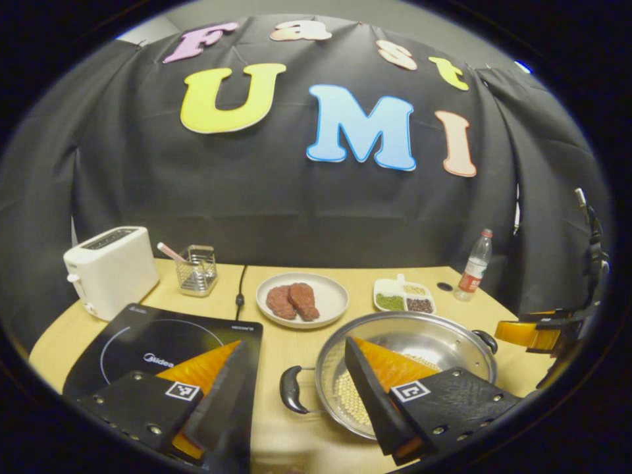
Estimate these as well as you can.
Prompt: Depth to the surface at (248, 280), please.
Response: 56.1 centimeters.

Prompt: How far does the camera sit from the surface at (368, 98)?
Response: 54.6 centimeters.

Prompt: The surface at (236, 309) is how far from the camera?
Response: 42.7 centimeters.

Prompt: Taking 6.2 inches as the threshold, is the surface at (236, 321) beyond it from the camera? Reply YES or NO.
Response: YES.

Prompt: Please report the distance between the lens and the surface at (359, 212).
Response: 66.6 centimeters.

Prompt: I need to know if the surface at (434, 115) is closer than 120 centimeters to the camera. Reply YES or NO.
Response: YES.

